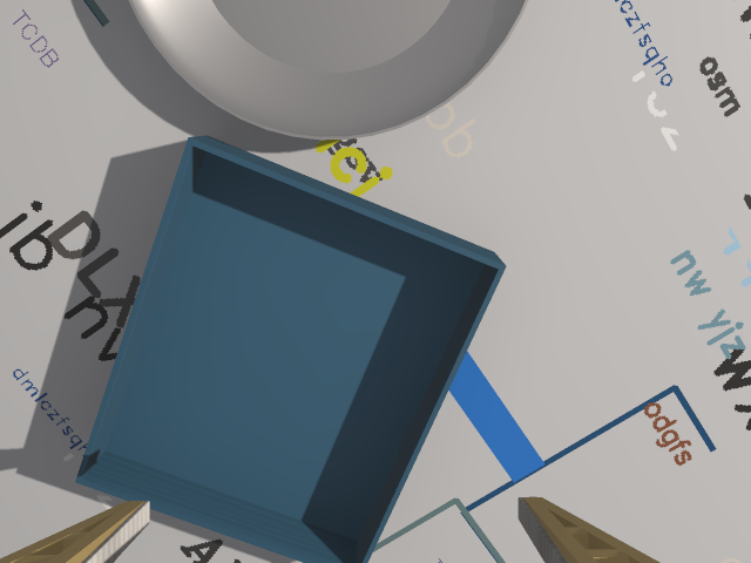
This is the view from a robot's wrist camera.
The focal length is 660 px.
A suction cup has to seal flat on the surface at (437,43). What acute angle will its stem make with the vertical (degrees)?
25 degrees.

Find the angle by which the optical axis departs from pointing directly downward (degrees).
14 degrees.

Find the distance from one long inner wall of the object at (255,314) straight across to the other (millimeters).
118 mm.

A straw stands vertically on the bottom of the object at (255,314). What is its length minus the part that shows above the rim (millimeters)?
24 mm.

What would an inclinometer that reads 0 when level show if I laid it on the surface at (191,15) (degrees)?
26 degrees.

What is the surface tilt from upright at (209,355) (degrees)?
90 degrees.

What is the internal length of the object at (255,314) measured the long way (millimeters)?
141 mm.

